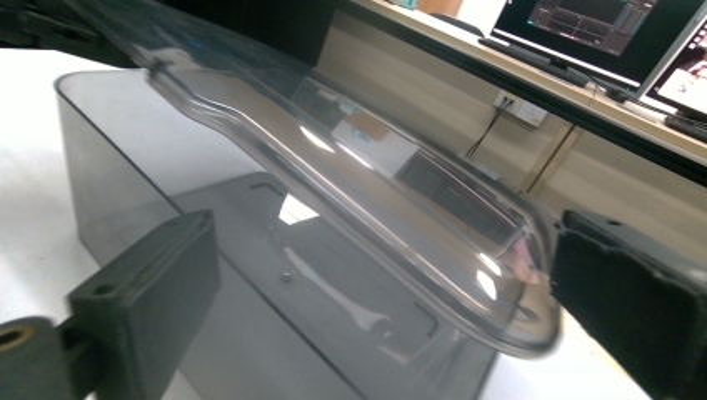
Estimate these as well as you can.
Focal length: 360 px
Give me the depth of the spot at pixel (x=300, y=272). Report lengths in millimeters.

256mm

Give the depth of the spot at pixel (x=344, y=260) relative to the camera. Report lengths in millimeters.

279mm

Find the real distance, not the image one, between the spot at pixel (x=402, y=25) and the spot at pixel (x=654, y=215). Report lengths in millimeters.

993mm

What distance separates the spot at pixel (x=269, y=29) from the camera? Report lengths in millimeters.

1361mm

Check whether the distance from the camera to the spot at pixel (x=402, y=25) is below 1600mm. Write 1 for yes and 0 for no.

1

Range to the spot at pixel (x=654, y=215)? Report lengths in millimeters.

1144mm

